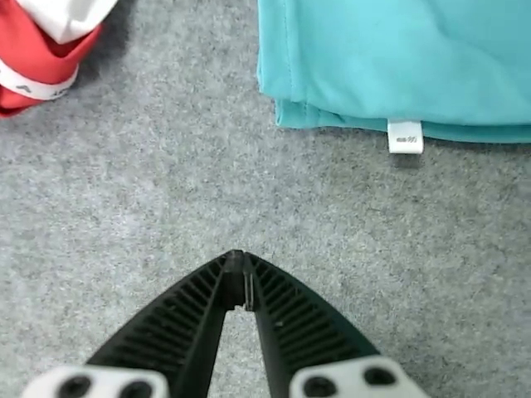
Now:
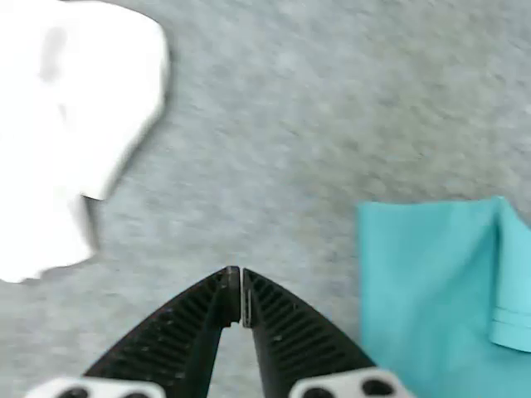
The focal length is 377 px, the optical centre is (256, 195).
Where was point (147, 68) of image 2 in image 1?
out of view
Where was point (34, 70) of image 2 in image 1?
out of view
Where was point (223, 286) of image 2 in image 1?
on the gripper
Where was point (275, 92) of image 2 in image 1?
out of view
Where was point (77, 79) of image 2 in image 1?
out of view
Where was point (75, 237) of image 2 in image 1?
out of view
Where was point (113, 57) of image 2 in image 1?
out of view
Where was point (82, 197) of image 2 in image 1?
out of view
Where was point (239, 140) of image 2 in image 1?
out of view
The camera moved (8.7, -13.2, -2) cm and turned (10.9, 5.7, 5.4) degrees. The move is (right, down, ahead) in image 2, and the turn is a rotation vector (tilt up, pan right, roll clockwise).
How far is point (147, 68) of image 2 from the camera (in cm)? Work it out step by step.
Match in image 1: out of view, so can't triangulate
Estimated depth ≈ 19.7 cm
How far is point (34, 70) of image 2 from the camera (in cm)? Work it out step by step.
Match in image 1: out of view, so can't triangulate
Estimated depth ≈ 19.2 cm
